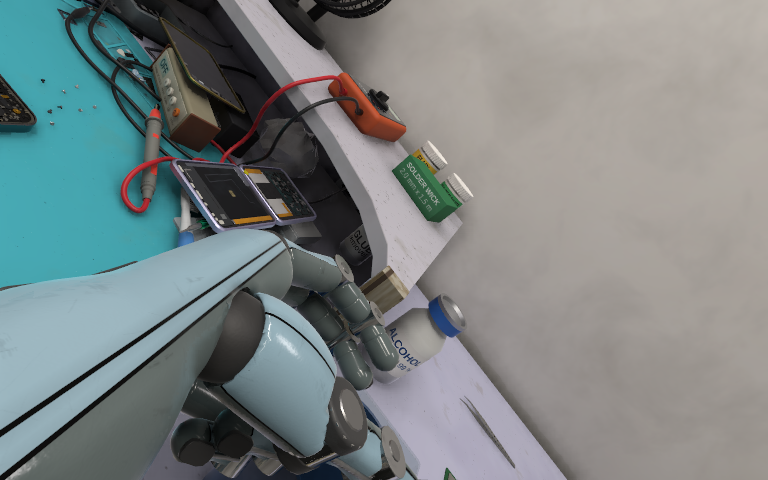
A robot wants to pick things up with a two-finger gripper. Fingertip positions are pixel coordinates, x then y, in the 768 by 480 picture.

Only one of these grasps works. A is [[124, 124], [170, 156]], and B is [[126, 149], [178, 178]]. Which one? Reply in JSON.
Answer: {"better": "A", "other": "blocked"}

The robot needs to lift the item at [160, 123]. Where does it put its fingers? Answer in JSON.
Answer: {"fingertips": [[116, 124], [177, 157]]}

